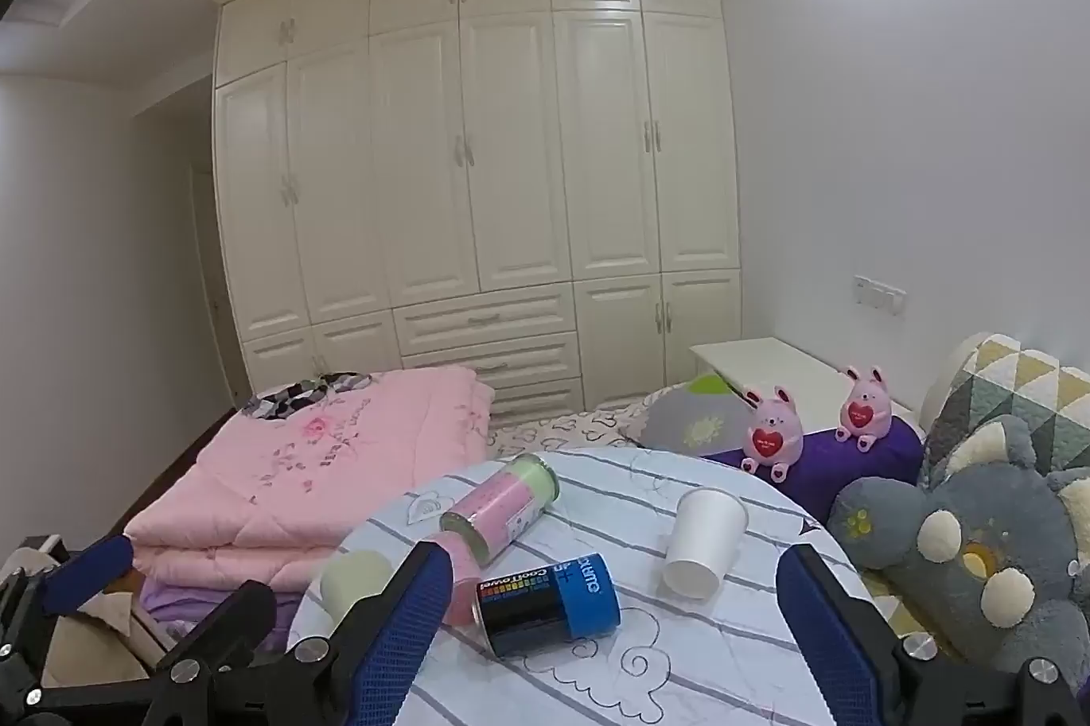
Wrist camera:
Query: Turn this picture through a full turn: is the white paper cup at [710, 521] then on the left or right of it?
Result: Right
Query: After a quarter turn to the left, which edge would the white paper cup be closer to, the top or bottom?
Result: Top
